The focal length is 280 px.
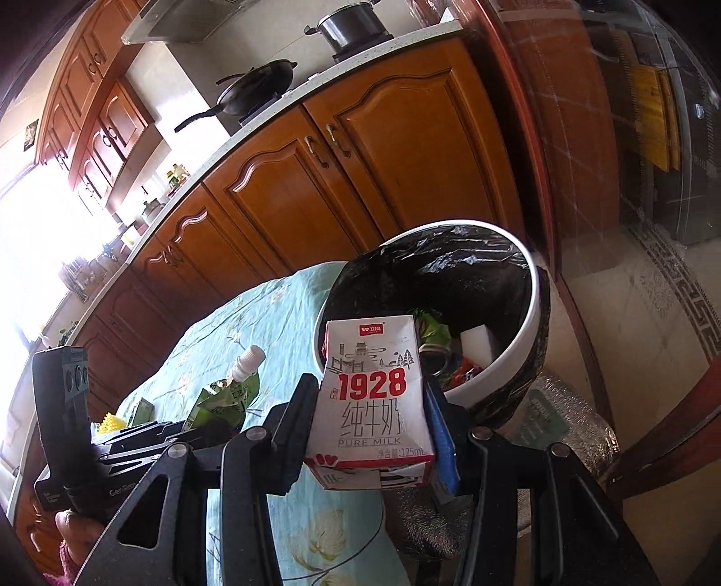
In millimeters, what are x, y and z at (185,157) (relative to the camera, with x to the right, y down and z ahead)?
(-866, -725, 972)

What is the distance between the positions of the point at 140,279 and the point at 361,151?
143.4 centimetres

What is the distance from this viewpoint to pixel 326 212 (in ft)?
2.711

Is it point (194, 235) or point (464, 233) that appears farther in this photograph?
point (194, 235)

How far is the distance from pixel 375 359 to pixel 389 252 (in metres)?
0.190

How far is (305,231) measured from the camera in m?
0.891

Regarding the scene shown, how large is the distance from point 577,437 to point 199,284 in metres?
1.453

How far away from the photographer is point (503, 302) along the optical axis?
0.808 ft

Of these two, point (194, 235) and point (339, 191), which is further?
point (194, 235)

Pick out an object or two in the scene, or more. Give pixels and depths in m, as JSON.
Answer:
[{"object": "small milk carton", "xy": [374, 396], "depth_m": 0.106}, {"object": "green scrap", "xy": [144, 408], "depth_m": 0.398}, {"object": "white block", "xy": [482, 342], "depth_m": 0.256}]

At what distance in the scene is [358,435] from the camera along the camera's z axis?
91mm

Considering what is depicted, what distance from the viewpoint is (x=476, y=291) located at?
265 millimetres

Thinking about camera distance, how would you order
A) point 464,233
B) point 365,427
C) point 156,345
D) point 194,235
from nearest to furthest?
point 365,427 < point 464,233 < point 194,235 < point 156,345

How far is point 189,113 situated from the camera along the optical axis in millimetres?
804

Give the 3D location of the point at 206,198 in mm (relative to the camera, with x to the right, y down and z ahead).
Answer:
(-575, -400, 818)

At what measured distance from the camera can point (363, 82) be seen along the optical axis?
519 millimetres

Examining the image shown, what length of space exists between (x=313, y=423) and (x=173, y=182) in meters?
1.803

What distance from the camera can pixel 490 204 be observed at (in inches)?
28.56
